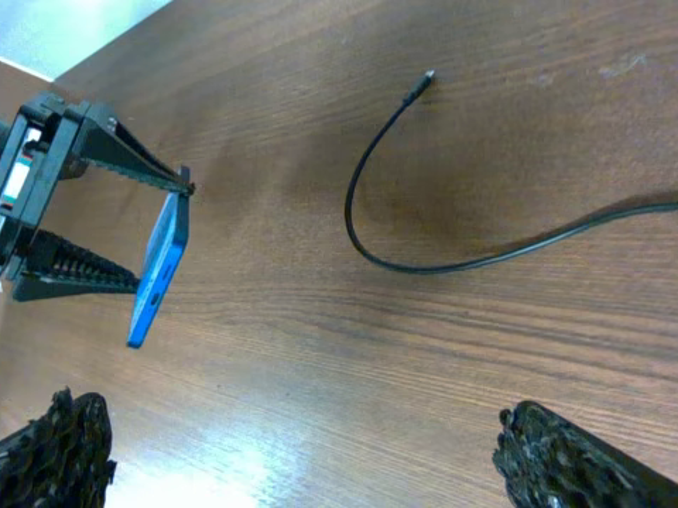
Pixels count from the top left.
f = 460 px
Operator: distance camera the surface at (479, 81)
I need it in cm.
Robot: 31.0 centimeters
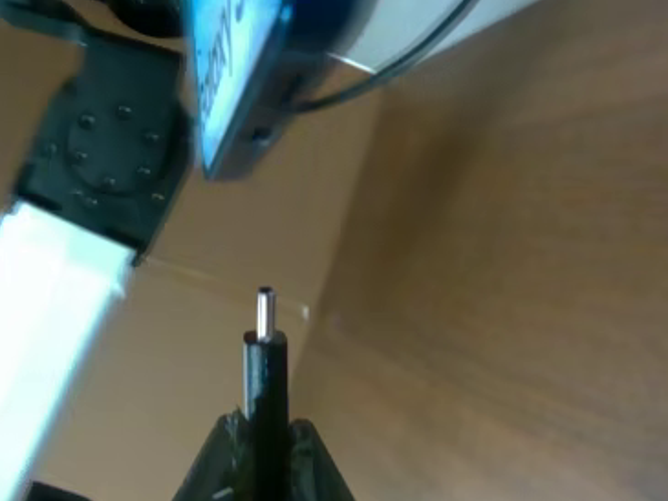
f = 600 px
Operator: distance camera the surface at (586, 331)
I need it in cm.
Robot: 45.5 centimeters
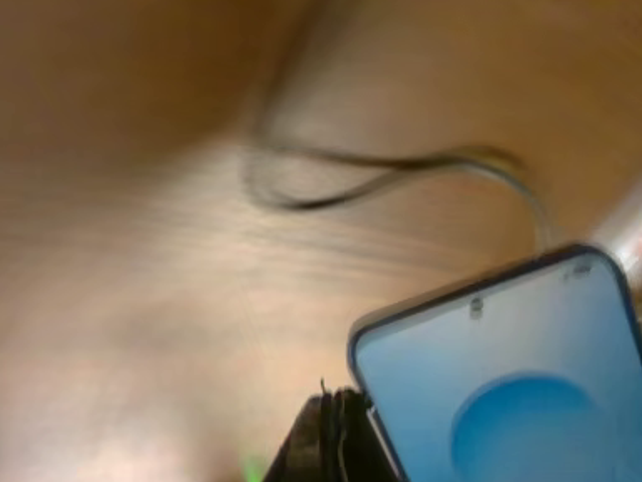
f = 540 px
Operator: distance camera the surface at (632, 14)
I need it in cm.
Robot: 26.2 centimeters
